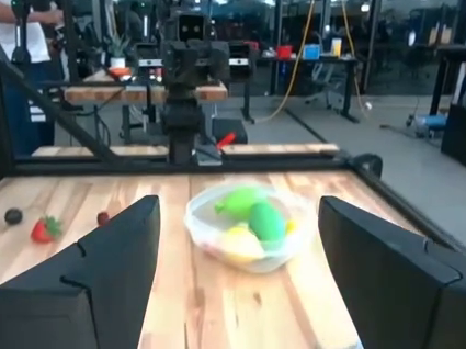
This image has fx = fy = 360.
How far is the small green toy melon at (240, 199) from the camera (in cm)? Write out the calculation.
True size ≈ 5.4 cm
Edge pixels: (228, 216), (249, 188)
Apparent size = √((249 − 228)² + (216 − 188)²) = 35 px
Depth = focal length × true size ÷ apparent size = 360 × 5.4 ÷ 35 = 55.5 cm
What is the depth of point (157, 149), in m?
0.844
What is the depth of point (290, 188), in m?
0.686
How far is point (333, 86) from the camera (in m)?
4.768
